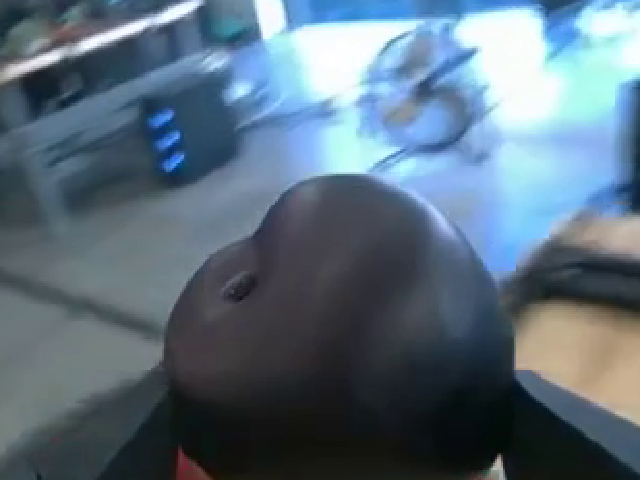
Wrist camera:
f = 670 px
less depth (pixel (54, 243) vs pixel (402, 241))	pixel (402, 241)
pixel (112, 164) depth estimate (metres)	3.94
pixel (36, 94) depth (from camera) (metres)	3.33
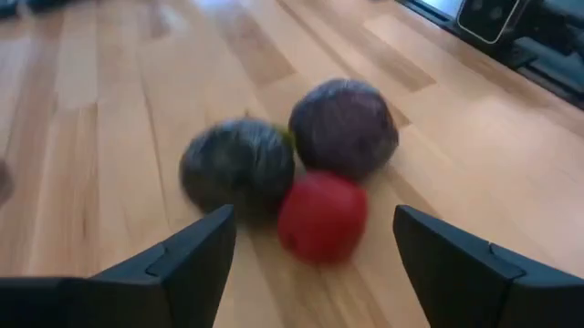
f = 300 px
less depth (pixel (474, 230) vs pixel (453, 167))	pixel (474, 230)
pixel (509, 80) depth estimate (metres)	0.23
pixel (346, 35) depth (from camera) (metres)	0.30
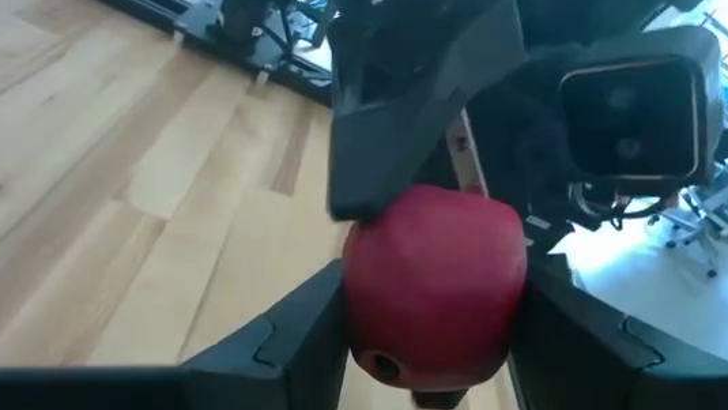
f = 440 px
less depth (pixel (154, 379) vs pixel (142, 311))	pixel (154, 379)
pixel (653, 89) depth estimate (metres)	0.14
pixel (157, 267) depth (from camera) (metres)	0.32
